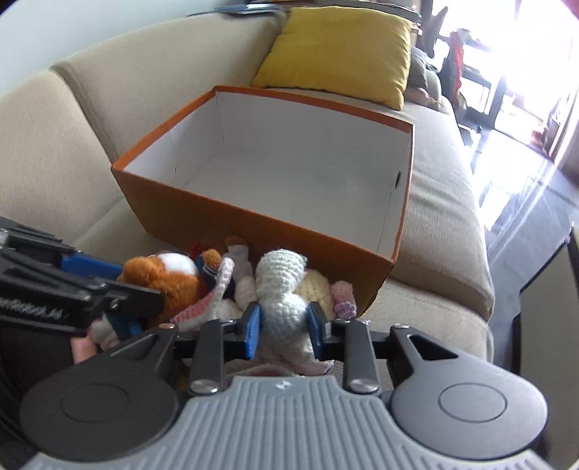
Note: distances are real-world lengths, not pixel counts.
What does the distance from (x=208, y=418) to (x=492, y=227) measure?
4.167ft

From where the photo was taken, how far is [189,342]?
8.2 centimetres

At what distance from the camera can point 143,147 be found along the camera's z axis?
11.77 inches

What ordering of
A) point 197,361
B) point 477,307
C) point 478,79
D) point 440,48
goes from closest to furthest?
point 197,361 → point 477,307 → point 440,48 → point 478,79

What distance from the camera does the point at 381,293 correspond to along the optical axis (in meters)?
0.321

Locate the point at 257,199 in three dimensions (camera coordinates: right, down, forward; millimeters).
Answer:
(-46, -66, 385)

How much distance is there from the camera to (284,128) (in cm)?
41.3

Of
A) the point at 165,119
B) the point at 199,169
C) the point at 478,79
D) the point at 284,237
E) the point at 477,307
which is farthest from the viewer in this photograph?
the point at 478,79

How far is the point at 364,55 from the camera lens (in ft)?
2.154

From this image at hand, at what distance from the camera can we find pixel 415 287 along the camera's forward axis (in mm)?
341

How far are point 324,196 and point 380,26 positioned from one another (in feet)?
2.443

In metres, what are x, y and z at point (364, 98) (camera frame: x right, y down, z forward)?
(0.221, -0.430, 0.683)

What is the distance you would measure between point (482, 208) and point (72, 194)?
1.453m

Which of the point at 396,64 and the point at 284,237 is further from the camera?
the point at 396,64

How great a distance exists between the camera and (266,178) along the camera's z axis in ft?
1.368

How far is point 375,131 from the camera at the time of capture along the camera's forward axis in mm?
355

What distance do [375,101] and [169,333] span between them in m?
0.796

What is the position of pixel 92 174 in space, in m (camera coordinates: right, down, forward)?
(-0.372, -0.133, 0.398)

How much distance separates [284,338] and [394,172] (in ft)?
1.159

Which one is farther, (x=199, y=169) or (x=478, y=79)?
(x=478, y=79)

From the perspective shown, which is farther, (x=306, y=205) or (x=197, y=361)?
(x=306, y=205)

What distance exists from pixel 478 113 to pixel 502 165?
24.02 inches

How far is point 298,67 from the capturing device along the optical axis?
28.22 inches
